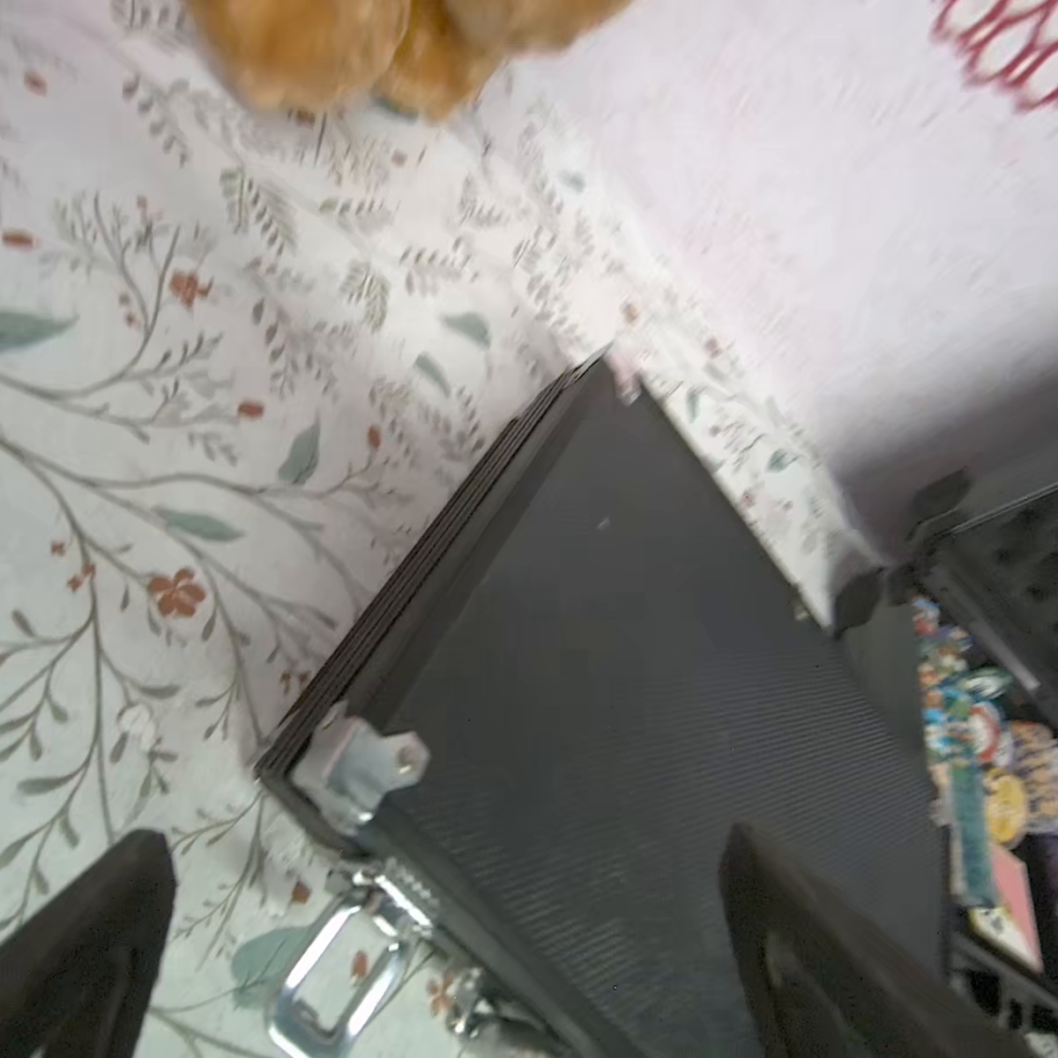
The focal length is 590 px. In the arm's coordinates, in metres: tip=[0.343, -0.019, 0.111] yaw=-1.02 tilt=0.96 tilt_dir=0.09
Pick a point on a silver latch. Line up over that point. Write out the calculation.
Silver latch: pixel (340, 961)
Spot straight below the gripper: (350, 833)
Offset right in the image ≈ 0.025 m
Offset up in the image ≈ -0.039 m
Image right, in the arm's axes = (cos(yaw), sin(yaw)) = (cos(-1.02), sin(-1.02)) = (0.523, -0.852)
Image up, in the arm's axes = (-sin(yaw), cos(yaw)) = (0.852, 0.523)
Move = offset right * image right + offset up * image up = 0.025 * (0.523, -0.852) + (-0.039) * (0.852, 0.523) = (-0.020, -0.042) m
Target = tip + move = (0.343, -0.019) + (-0.020, -0.042) = (0.323, -0.061) m
Distance to move = sqrt((-0.020)^2 + (-0.042)^2) = 0.047 m
Lined up to begin with (within 0.02 m)? 0.047 >= 0.02, so no
